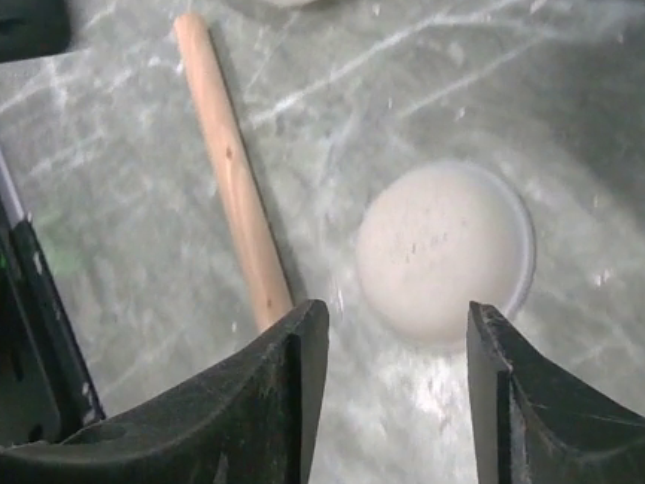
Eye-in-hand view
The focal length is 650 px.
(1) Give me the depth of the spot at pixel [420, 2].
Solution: About 23.9cm.
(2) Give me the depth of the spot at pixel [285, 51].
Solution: About 27.4cm.
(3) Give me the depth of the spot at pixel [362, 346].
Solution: About 23.2cm.
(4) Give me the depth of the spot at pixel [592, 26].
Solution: About 19.9cm.
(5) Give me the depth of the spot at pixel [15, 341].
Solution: About 33.0cm.
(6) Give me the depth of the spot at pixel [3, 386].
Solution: About 33.0cm.
